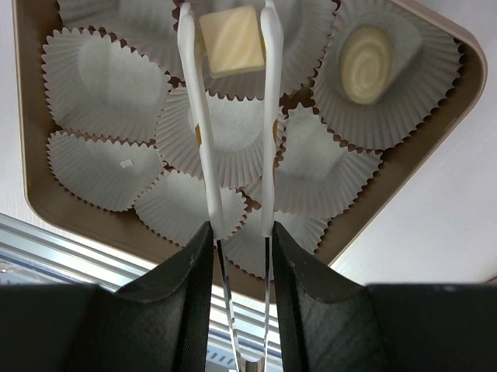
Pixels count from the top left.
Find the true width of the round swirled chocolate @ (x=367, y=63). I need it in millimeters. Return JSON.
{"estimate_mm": 27}

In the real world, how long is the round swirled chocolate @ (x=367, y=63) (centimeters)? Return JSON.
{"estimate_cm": 3.8}

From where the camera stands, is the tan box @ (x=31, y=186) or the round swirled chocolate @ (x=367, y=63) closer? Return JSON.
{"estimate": "round swirled chocolate"}

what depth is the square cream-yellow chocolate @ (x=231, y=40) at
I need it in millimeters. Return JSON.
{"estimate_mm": 119}

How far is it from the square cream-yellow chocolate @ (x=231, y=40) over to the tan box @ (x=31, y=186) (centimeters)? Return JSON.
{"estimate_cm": 14.6}

